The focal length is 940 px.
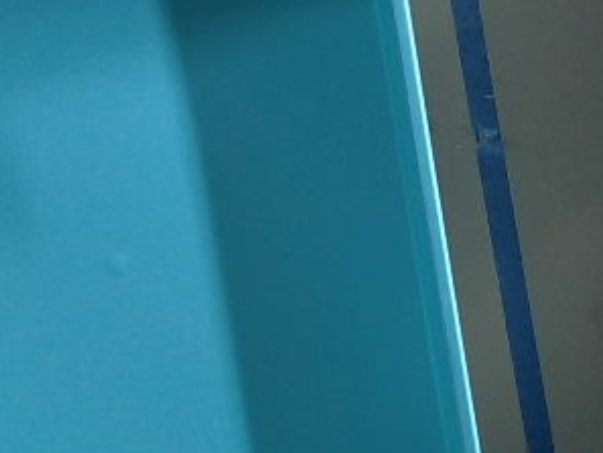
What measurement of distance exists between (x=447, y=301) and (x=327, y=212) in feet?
0.367

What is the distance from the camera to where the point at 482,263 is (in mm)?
350

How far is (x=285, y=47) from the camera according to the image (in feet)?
1.142

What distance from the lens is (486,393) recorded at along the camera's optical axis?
35.7 cm

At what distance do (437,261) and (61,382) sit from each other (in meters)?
0.187

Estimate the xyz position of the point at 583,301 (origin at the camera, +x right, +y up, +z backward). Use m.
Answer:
(0.105, -0.028, -0.347)

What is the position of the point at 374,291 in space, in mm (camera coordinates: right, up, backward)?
(28, -24, -357)

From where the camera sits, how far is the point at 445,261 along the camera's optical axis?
24.8 cm

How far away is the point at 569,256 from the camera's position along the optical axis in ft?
1.134

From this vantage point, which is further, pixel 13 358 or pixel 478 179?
pixel 13 358

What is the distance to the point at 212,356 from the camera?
0.368 m

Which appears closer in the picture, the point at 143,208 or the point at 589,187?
the point at 589,187

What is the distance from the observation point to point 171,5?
1.152ft

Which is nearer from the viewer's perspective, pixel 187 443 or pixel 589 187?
pixel 589 187

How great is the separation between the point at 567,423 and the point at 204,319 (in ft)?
0.470

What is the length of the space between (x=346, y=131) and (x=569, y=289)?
0.102 m

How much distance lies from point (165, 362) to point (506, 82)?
0.167 m

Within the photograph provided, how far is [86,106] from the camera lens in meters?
0.360

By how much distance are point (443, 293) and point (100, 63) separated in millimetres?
174

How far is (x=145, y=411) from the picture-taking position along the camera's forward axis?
374mm

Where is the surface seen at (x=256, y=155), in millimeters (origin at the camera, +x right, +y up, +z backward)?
(-16, 27, -355)
